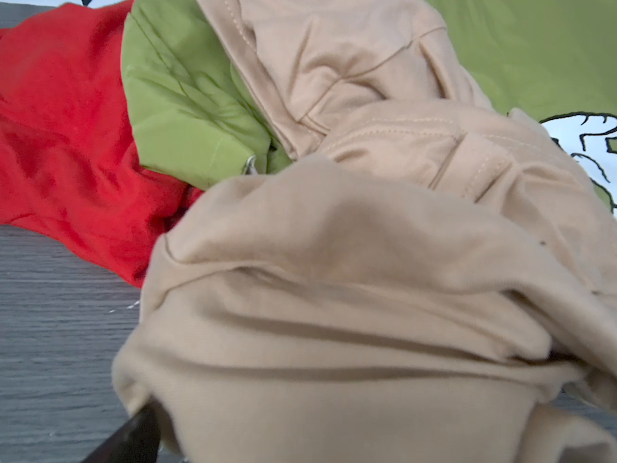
Q: Is the green cloth at pixel (x=541, y=23) on the gripper's right or left side?
A: Right
Q: The red cloth at pixel (x=8, y=126): lateral and vertical shift needed to align the TCP? (Unit: centimetres)
A: 17.2 cm left and 6.3 cm up
Q: how far till the fingertips are even with the green cloth at pixel (x=541, y=23)
(Unit: centimetres)
A: 26.4 cm
Q: How far forward, along the gripper's axis, is the red cloth at pixel (x=8, y=126) from the tips of the jaws? (Unit: centimetres)
A: 12.9 cm
